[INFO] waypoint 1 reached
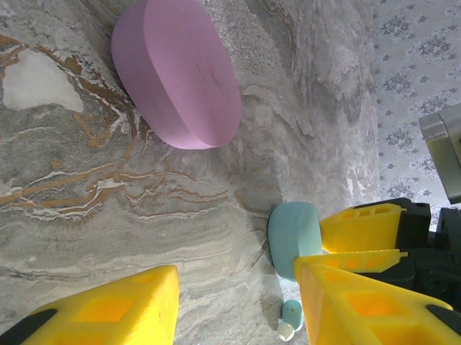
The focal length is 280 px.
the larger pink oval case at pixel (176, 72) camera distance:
9.4 centimetres
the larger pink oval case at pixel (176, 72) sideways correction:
left by 2.1 centimetres
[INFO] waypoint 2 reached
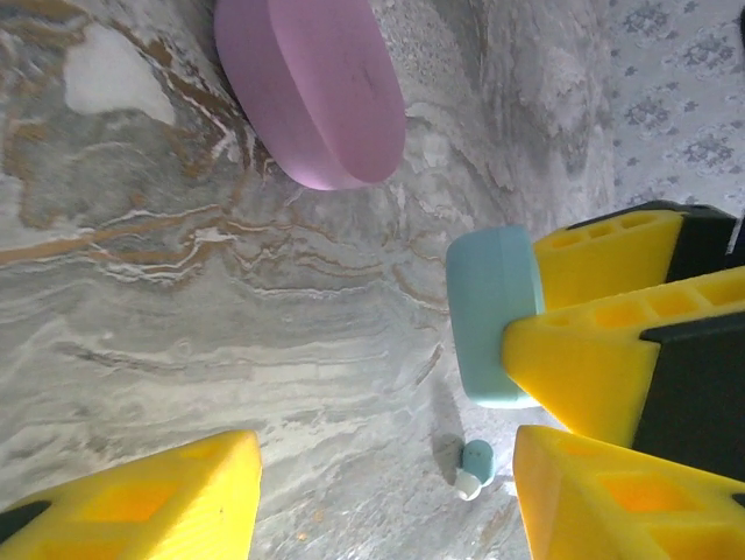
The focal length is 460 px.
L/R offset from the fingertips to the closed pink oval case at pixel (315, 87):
left by 1.6 centimetres
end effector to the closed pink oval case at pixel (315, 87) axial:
4.2 centimetres
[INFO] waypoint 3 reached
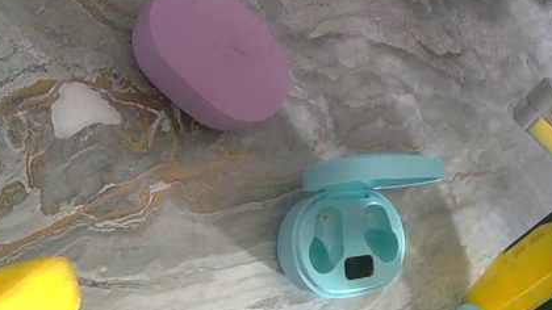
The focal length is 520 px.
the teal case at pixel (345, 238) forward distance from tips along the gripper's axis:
8.9 centimetres
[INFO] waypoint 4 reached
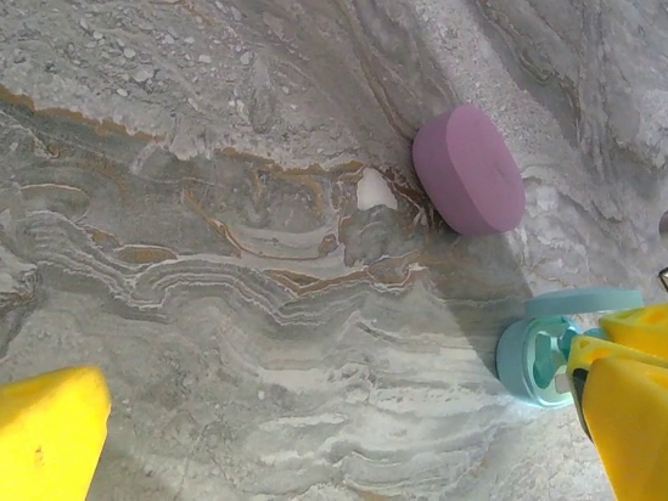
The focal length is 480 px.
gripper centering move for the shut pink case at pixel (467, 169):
right by 5.1 centimetres and up by 0.2 centimetres
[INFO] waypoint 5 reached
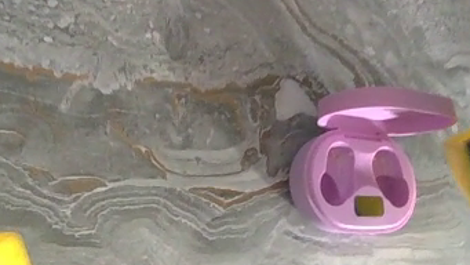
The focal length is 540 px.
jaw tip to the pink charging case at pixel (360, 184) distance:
12.7 centimetres
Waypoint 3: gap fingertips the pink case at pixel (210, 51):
10.5 centimetres
